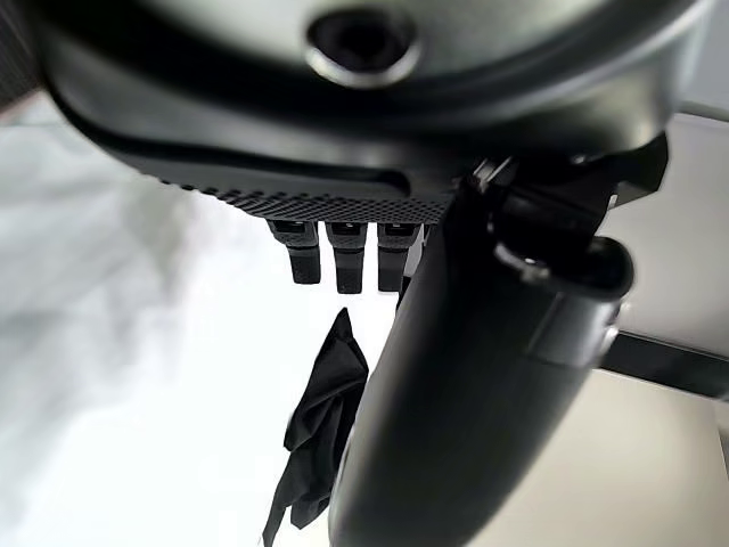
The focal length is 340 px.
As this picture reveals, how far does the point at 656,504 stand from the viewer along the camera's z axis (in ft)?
3.575

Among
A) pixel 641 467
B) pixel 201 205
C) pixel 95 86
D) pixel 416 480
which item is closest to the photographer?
pixel 95 86

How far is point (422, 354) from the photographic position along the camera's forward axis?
6.0 centimetres

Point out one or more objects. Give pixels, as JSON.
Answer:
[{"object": "black garment", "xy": [322, 427]}]

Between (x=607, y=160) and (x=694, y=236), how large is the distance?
148.0 centimetres

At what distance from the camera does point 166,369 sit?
220 millimetres

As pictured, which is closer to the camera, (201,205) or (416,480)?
(416,480)

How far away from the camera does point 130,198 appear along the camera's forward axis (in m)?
0.237

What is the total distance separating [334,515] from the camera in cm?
8.8

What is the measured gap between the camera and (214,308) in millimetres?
250

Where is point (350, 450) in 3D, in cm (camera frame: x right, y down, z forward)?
(-0.7, 3.9, 8.2)

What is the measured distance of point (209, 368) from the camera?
25.6 centimetres

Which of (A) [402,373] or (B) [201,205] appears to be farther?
(B) [201,205]

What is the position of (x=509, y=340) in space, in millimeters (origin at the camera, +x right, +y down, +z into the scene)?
(19, 8, 52)

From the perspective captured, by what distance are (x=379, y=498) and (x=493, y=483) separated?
24mm

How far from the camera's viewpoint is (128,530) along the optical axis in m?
0.210

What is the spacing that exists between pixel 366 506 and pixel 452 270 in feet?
0.183

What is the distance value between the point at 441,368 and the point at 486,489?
0.087ft
